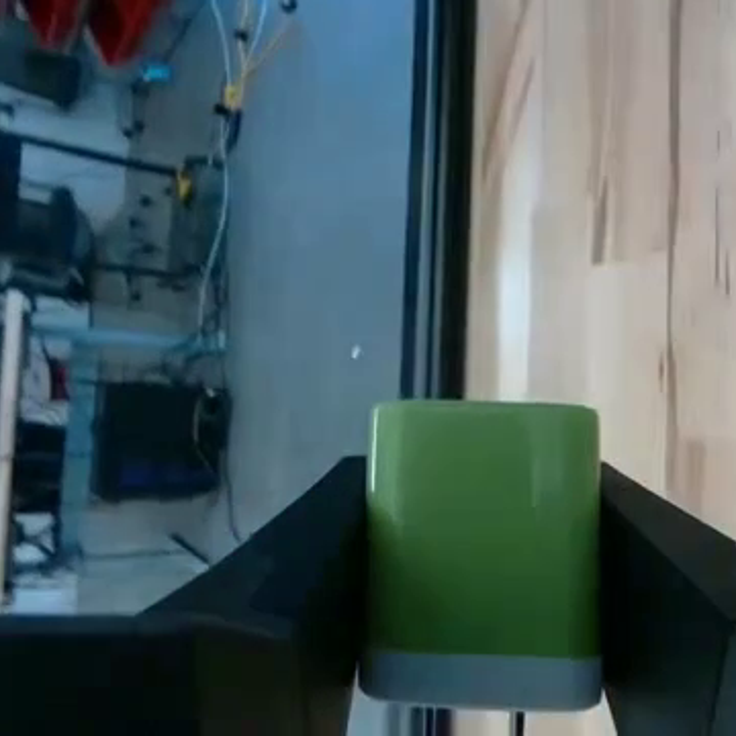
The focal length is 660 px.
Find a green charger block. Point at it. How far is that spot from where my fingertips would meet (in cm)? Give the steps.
Where the fingertips would meet: at (471, 490), depth ≈ 11.0 cm
Green charger block: at (483, 469), depth ≈ 8.7 cm
Ahead = object depth - fingertip depth = 8.7 - 11.0 = -2.3 cm
Right of the fingertips ≈ 0.0 cm
Down from the fingertips ≈ -0.7 cm
Straight-line distance = √(ahead² + right² + down²) = √((-2.3)² + 0.0² + (-0.7)²) = 2.4 cm
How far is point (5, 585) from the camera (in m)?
2.693
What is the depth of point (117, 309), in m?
3.450
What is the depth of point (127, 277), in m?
3.470
